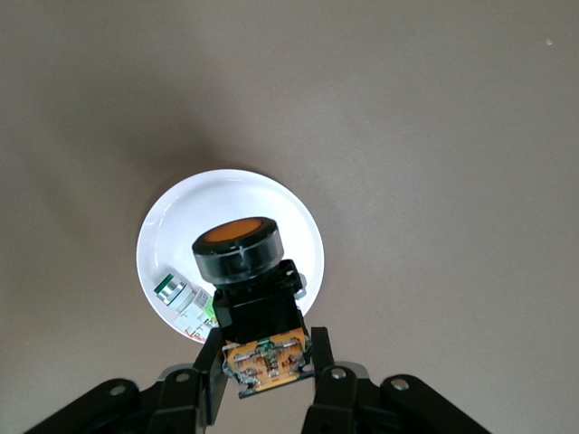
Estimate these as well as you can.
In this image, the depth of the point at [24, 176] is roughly 13.3 inches.
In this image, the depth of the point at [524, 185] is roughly 14.1 inches.
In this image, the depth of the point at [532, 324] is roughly 15.3 inches.
